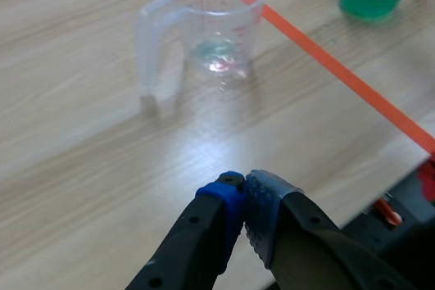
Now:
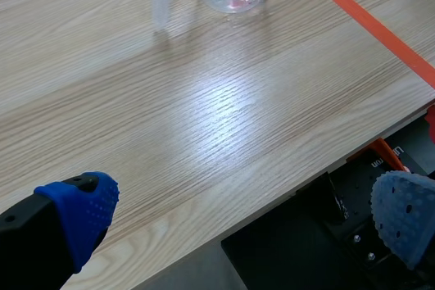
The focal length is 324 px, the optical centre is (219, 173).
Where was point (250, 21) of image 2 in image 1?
[238, 84]
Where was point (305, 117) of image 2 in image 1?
[300, 184]
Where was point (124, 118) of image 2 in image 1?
[113, 192]
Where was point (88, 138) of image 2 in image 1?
[74, 216]
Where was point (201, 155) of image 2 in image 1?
hidden
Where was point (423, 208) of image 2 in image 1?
on the gripper
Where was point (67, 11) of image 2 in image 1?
[50, 76]
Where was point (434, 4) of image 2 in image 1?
[413, 63]
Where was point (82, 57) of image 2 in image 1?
[66, 126]
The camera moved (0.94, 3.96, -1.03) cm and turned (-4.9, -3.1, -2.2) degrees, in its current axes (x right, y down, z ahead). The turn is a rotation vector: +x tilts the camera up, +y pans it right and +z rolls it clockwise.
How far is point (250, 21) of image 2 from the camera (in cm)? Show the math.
Same point in image 1: (238, 84)
Lens distortion: small
Corrected for the turn = (238, 84) rotated by (4.9, 3.1, 2.2) degrees = (261, 54)
Disparity in y = 54 - 21 = 33 px
Pixels from centre = 54 - 173 = -119 px
Depth = (focal length × move down - pixels from centre × move ahead) / disparity = (324 × 3.96 - (-119) × (-1.03)) / 33 = (1283.04 - 122.57) / 33 = 1160.47 / 33 = 35.2 cm
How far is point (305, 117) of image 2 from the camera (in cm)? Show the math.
Same point in image 1: (300, 184)
Lens distortion: small
Corrected for the turn = (300, 184) rotated by (4.9, 3.1, 2.2) degrees = (319, 160)
Disparity in y = 160 - 117 = 43 px
Pixels from centre = 160 - 173 = -13 px
Depth = (focal length × move down - pixels from centre × move ahead) / disparity = (324 × 3.96 - (-13) × (-1.03)) / 43 = (1283.04 - 13.39) / 43 = 1269.65 / 43 = 29.5 cm
